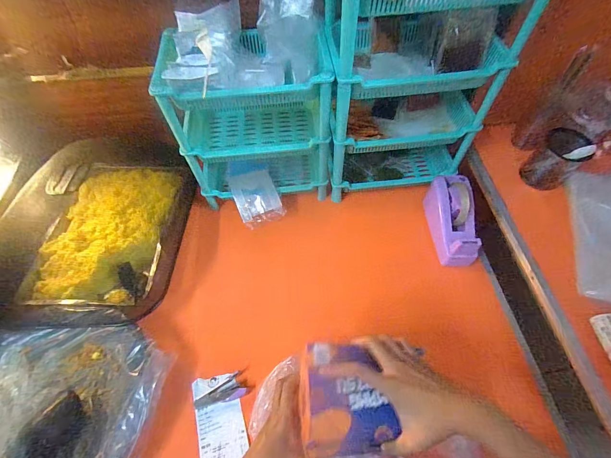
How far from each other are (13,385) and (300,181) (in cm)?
68.8

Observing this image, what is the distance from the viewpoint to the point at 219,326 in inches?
25.32

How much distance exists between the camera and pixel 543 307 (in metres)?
0.566

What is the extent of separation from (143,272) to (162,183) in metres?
0.239

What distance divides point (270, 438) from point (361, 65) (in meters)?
0.670

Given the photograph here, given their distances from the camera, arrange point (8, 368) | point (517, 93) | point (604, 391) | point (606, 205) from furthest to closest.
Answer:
point (517, 93)
point (606, 205)
point (8, 368)
point (604, 391)

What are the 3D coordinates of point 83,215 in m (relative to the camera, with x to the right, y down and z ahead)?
(-0.526, -0.032, 0.735)

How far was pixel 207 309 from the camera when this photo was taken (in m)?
0.653

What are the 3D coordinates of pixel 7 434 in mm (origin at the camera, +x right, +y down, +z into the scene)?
(-455, 314, 475)

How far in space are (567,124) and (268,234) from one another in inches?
27.86

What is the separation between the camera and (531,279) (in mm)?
587

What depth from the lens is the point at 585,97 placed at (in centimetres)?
66.3

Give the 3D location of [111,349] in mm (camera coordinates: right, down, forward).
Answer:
(-355, 220, 569)

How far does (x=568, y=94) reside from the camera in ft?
2.220

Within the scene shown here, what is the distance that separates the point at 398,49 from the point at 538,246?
1.595 feet

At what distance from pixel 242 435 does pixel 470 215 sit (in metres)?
0.618

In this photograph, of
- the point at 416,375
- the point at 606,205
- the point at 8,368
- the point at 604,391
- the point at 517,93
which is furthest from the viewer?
the point at 517,93

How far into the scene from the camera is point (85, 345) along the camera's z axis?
0.573 m

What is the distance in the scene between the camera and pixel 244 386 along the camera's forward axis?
0.567 m

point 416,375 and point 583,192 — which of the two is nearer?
point 416,375

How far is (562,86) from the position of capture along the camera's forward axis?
0.676 m

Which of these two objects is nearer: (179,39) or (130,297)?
(179,39)
